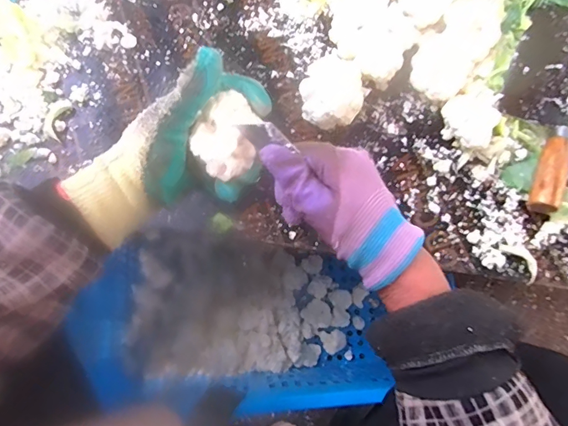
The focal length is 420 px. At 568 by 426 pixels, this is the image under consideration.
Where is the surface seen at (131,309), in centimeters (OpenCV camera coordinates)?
(-29.2, 18.4, 78.5)

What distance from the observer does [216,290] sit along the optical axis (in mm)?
777

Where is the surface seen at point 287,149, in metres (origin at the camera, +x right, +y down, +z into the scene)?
(0.002, -0.047, 0.311)

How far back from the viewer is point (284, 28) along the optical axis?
0.564 m

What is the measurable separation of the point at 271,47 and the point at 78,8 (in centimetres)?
26.5

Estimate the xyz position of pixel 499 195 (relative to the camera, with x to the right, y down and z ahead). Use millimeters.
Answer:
(260, -21, 528)

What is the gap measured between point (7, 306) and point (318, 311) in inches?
23.65

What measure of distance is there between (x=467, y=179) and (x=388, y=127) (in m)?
0.115

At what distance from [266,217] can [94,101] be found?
0.266 meters

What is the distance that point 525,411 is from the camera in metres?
0.287

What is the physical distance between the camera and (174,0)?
1.851 feet

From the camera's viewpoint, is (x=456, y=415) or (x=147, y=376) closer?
(x=456, y=415)

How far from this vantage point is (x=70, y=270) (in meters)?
0.300

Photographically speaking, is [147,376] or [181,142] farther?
[147,376]

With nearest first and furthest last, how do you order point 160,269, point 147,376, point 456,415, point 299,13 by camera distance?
point 456,415 → point 299,13 → point 147,376 → point 160,269

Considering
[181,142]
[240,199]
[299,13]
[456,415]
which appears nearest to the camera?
[456,415]

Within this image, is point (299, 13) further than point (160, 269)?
No

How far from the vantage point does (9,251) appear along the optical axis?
0.281m

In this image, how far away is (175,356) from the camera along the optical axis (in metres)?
0.740

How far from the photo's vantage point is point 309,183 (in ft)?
1.024

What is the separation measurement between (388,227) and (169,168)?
0.174 meters

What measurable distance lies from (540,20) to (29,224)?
63.3 centimetres

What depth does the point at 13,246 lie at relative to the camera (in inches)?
11.08
